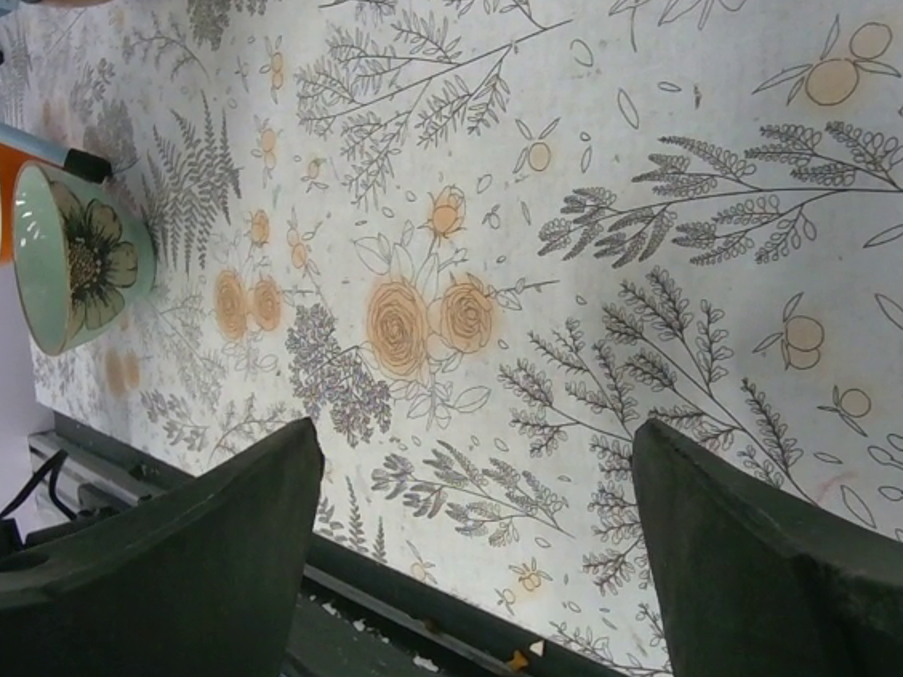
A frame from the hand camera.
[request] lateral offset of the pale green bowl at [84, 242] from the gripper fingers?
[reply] 227 millimetres to the left
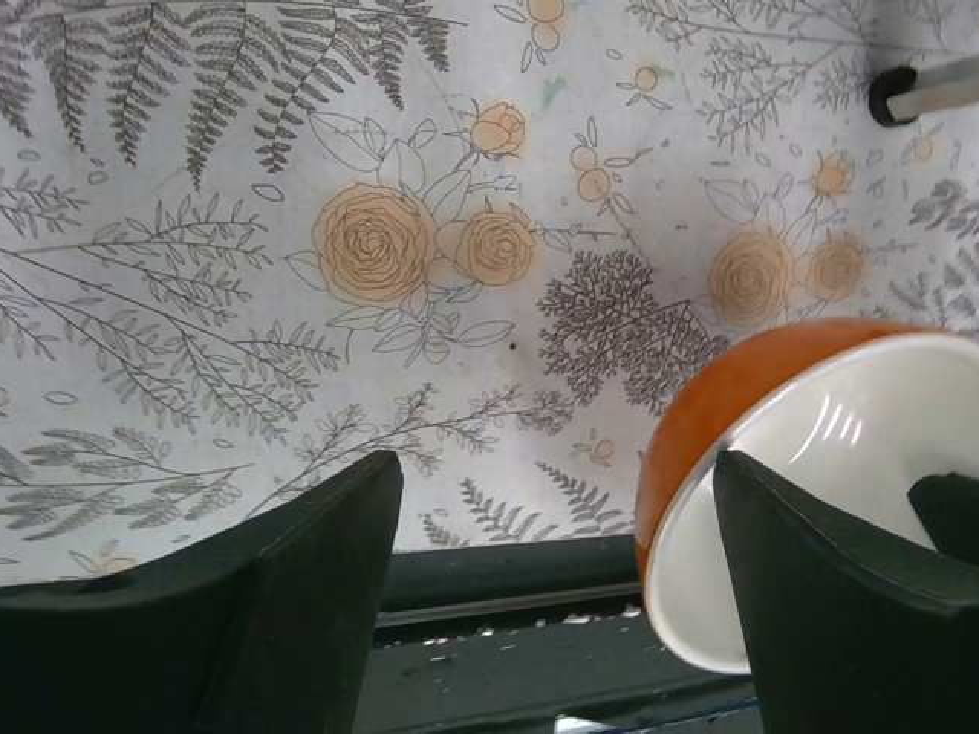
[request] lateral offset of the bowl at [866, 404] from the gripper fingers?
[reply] 95 millimetres to the right
